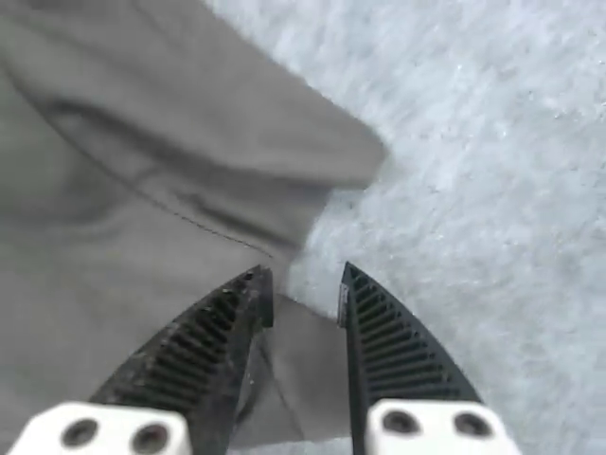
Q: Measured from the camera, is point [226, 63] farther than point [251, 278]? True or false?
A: true
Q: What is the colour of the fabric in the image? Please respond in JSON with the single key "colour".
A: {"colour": "grey"}
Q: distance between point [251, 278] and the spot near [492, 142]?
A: About 0.101 m apart.
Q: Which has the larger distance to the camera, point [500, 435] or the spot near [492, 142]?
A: I'd go with the spot near [492, 142].
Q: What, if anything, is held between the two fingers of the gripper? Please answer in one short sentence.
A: Nothing appears to be held firmly between the fingers, which are open above the fabric.
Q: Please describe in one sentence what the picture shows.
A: The picture shows an open gripper with two black ridged fingers above a folded piece of dark cloth lying on a pale, speckled surface.
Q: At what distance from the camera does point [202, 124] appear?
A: Estimated at 0.148 m.
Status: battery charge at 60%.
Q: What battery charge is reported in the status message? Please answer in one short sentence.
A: The reported battery charge is 60%.
